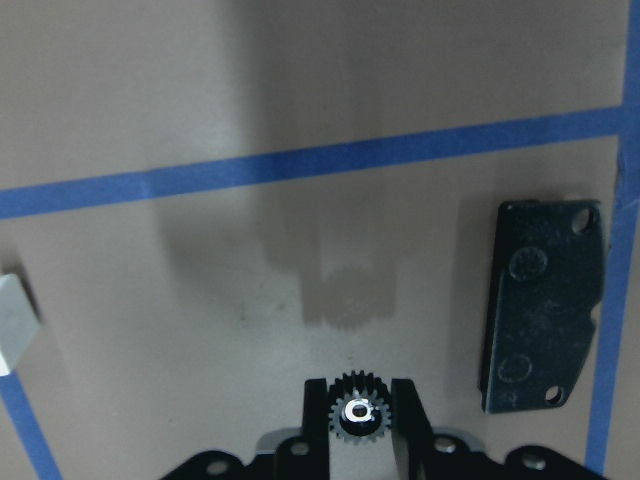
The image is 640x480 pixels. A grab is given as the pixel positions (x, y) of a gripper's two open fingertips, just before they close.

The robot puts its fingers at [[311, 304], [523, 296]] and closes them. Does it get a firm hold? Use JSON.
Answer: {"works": false, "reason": "finger_hits_object"}

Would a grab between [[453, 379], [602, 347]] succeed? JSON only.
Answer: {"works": true}

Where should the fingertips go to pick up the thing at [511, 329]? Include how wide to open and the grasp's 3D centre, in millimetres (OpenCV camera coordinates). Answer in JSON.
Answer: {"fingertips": [[456, 310], [614, 301]], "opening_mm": 64, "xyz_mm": [84, 25, 182]}

